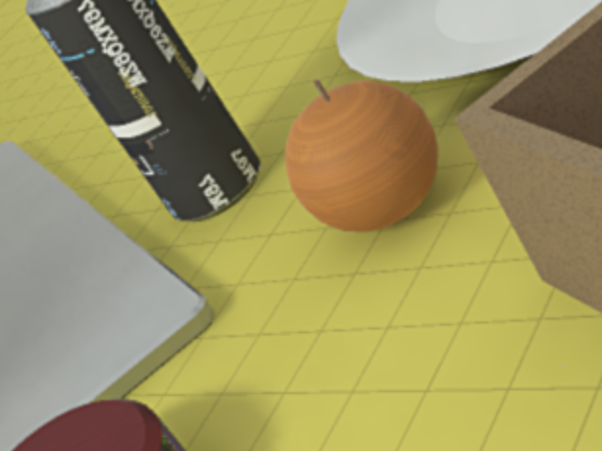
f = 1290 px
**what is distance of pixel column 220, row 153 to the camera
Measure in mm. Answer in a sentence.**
From the lens, pixel column 220, row 153 is about 624 millimetres away.

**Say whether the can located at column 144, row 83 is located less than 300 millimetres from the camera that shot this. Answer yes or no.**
no

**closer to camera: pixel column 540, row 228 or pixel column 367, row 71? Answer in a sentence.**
Of pixel column 540, row 228 and pixel column 367, row 71, the one in front from the camera's view is pixel column 540, row 228.

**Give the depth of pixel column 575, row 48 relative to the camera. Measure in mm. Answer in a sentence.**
The range from the camera to pixel column 575, row 48 is 432 millimetres.

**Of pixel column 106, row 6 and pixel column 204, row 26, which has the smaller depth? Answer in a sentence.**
Between pixel column 106, row 6 and pixel column 204, row 26, the one more in the foreground is pixel column 106, row 6.

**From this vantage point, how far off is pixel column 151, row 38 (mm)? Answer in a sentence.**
Pixel column 151, row 38 appears at a camera distance of 595 millimetres.

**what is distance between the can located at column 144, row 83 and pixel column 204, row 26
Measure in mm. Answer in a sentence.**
Between the can located at column 144, row 83 and pixel column 204, row 26, the distance is 278 millimetres.

